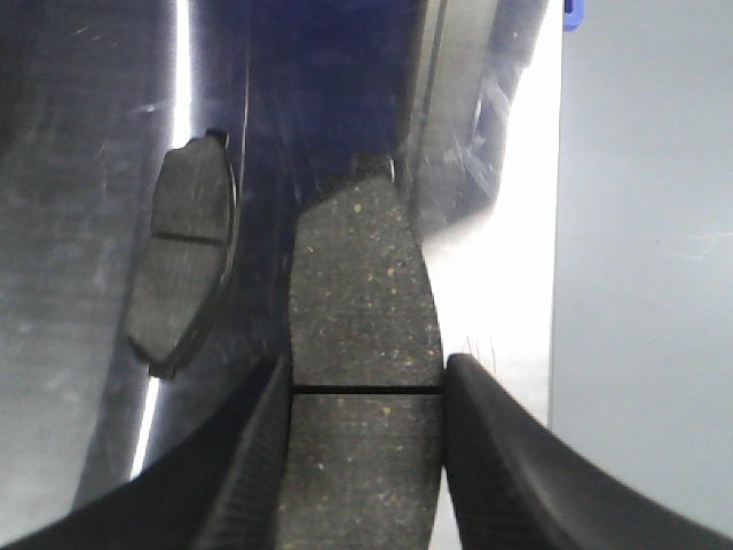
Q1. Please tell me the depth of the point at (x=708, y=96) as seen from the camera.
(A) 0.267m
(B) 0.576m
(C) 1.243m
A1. C

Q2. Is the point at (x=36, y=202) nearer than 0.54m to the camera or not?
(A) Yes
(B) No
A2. A

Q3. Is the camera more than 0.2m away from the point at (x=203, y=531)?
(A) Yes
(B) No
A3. B

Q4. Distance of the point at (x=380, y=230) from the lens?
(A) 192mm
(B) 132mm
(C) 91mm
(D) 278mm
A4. B

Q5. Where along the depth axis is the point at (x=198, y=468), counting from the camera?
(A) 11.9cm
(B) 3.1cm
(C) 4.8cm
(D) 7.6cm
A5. D

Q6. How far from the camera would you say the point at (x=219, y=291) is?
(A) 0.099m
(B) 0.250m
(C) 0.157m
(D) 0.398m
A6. B

